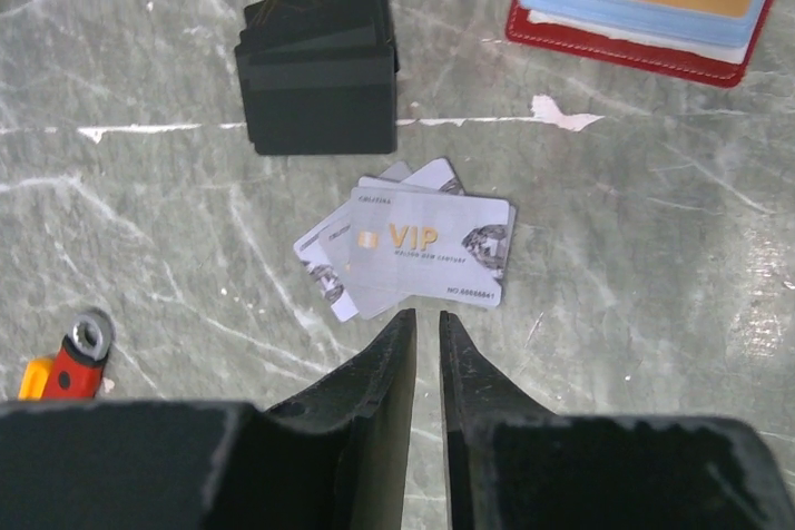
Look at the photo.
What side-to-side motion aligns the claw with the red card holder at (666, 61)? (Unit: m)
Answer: Right 0.098 metres
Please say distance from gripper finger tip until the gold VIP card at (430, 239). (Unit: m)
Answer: Around 0.107 metres
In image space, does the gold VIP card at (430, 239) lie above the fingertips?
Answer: Yes
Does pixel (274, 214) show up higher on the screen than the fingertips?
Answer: Yes
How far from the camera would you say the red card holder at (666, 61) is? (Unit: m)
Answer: Around 0.203 metres
